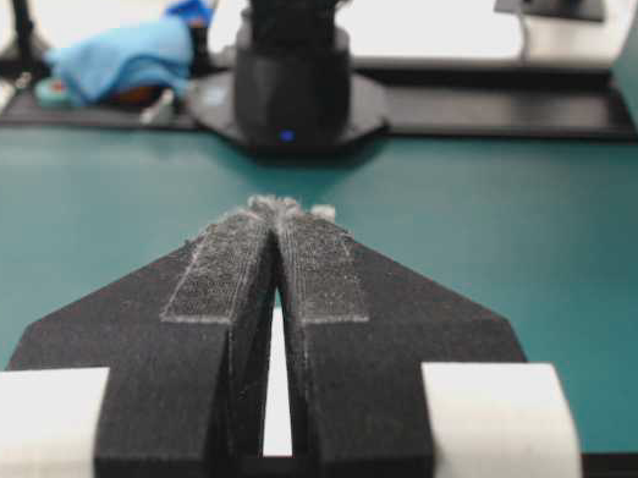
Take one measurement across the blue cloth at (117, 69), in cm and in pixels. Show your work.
True size ≈ 15.5 cm
Edges: (63, 82), (192, 52)
Size in pixels = sqrt((192 - 63)^2 + (82 - 52)^2) = 132 px
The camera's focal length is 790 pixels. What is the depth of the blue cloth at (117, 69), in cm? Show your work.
Distance from the camera = focal length * true size / size in pixels = 790 * 15.5 / 132 = 92.8 cm
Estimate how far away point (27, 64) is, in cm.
97.8
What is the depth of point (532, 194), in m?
0.75
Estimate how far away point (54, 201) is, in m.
0.72
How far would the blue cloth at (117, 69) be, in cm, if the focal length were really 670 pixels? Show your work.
Distance from the camera = focal length * true size / size in pixels = 670 * 15.5 / 132 = 78.7 cm
